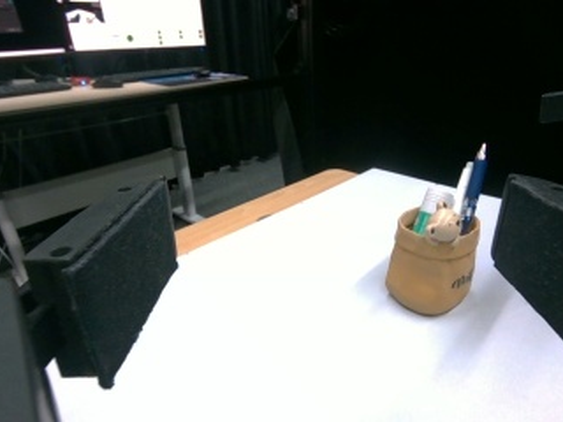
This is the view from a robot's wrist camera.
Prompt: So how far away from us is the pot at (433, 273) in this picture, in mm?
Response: Roughly 322 mm.

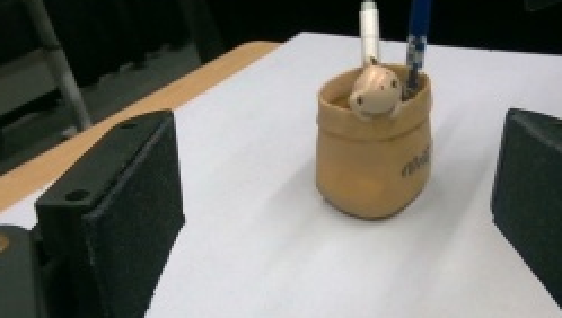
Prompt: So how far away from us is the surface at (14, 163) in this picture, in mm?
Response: Roughly 1899 mm.

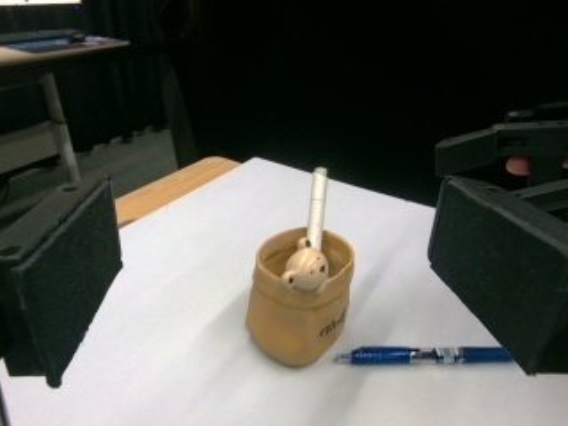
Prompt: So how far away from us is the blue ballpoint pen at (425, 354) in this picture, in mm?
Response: Roughly 305 mm.

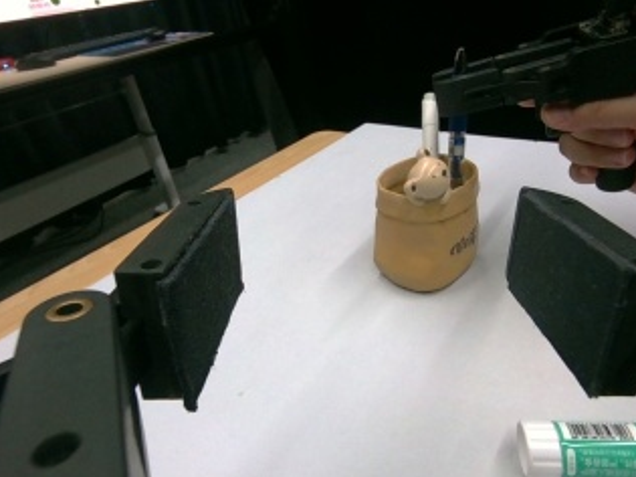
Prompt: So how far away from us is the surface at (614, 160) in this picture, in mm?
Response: Roughly 271 mm.

